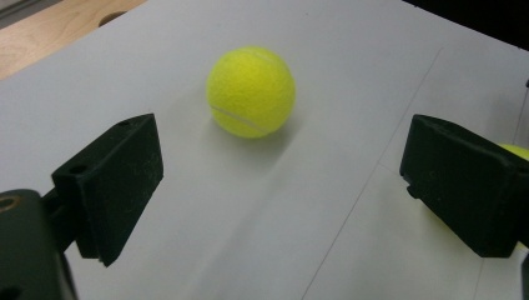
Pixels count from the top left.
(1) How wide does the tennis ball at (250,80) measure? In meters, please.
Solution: 0.060 metres
